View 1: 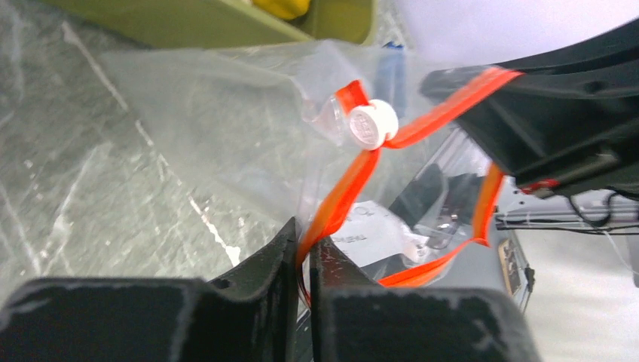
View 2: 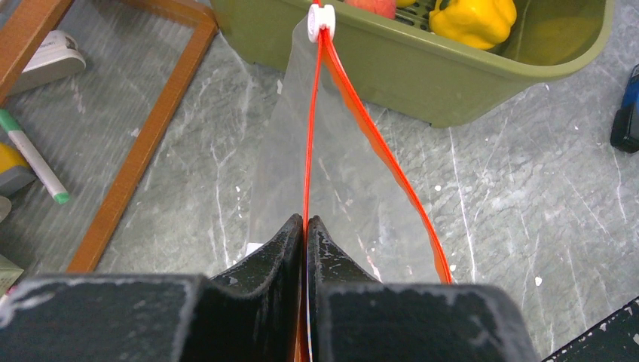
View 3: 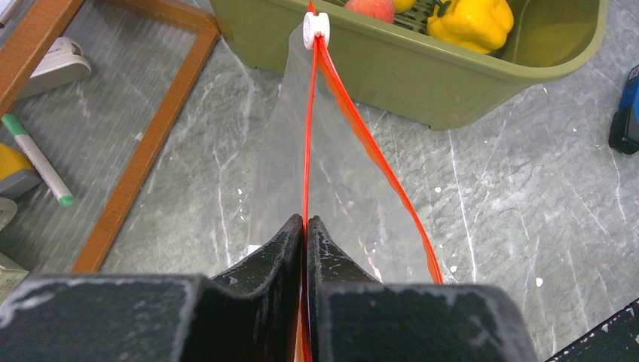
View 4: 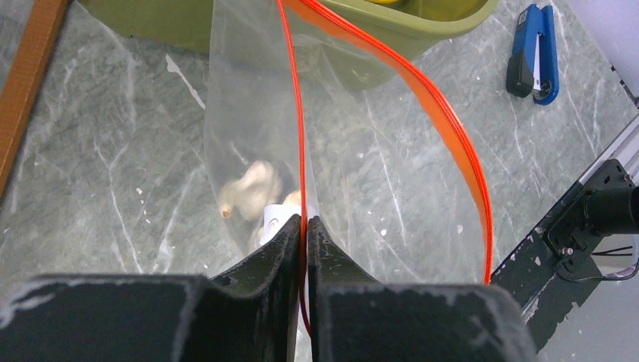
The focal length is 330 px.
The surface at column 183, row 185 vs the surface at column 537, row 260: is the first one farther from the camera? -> no
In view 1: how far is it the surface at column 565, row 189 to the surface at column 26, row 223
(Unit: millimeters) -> 416 millimetres
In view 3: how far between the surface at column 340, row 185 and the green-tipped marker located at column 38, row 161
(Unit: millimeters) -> 325 millimetres
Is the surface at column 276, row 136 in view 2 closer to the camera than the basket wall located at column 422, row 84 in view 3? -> no
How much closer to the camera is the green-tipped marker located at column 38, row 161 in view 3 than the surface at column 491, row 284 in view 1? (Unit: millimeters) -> 474 millimetres
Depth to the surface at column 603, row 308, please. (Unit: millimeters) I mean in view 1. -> 923 millimetres
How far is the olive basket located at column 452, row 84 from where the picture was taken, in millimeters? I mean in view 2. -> 295 millimetres
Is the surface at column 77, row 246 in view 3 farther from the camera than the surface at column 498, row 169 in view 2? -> no
